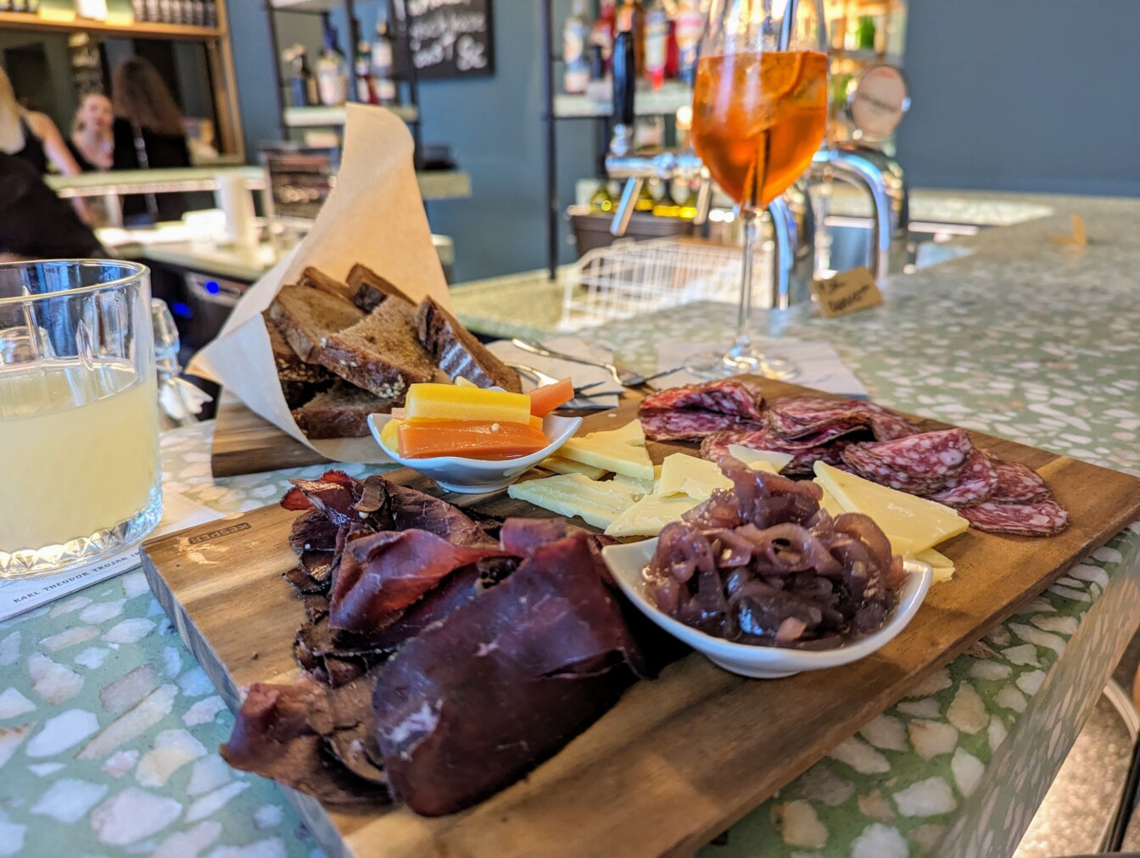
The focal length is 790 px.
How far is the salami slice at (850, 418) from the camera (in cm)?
37.9
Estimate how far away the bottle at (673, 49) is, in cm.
255.0
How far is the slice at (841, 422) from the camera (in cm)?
37.9
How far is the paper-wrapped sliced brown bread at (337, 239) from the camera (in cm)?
40.5
